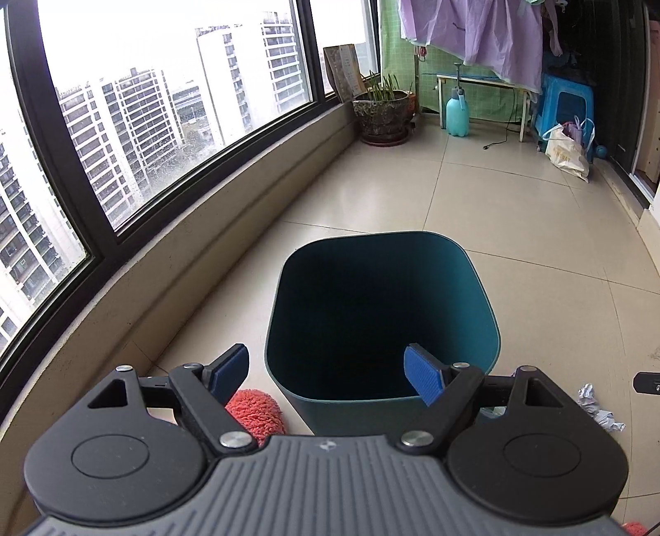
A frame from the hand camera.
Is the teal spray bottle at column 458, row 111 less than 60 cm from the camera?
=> no
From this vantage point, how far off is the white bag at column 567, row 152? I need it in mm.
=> 979 mm
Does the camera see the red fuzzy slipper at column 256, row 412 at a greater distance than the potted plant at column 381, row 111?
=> no
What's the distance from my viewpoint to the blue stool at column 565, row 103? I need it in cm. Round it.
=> 101 cm
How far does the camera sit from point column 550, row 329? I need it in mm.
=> 550 mm
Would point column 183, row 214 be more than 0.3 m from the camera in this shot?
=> yes
